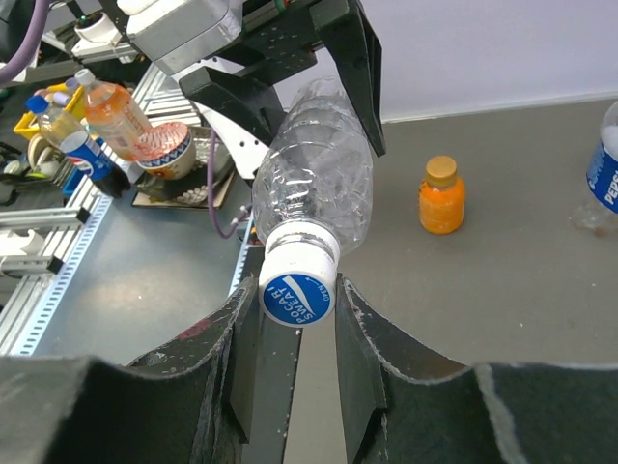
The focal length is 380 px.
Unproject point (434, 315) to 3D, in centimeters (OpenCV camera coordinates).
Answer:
(16.8, 10.8, 50.6)

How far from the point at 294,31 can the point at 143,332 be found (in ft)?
1.783

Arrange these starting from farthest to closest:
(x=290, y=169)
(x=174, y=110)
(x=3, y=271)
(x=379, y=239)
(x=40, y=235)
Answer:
(x=174, y=110) > (x=40, y=235) > (x=3, y=271) > (x=379, y=239) > (x=290, y=169)

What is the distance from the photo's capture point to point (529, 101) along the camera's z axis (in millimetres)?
703

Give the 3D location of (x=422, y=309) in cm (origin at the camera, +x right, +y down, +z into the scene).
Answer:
(15.5, 10.2, 51.5)

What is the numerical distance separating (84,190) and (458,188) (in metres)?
0.791

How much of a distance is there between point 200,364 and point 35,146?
2.708 m

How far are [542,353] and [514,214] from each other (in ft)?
0.680

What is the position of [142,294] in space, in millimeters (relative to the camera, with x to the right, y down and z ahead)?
(-285, 101, 645)

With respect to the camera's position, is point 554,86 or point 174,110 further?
point 174,110

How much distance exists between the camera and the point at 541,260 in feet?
1.675

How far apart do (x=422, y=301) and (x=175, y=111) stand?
0.769 metres

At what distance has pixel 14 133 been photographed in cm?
261.4

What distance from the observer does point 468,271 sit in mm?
528

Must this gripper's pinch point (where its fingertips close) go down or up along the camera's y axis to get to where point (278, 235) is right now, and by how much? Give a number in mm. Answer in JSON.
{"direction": "up", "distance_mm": 20}

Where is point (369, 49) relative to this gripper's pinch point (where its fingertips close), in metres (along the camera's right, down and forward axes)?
(0.041, -0.134, 0.083)

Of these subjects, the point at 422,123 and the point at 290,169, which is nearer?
the point at 290,169

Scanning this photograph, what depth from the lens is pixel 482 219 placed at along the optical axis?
1.860ft

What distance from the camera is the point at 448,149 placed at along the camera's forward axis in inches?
26.08

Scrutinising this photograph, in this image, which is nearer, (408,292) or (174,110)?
(408,292)

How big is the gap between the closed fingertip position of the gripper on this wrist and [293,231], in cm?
2.2

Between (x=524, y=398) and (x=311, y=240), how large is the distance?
4.55 inches

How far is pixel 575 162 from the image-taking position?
0.581m

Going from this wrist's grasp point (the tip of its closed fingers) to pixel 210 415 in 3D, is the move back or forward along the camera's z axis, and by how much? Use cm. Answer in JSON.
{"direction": "back", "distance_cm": 9.8}

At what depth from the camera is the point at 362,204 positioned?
0.186 meters

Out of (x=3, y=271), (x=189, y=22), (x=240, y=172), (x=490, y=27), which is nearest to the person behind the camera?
(x=189, y=22)

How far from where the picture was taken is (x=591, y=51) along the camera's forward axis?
647mm
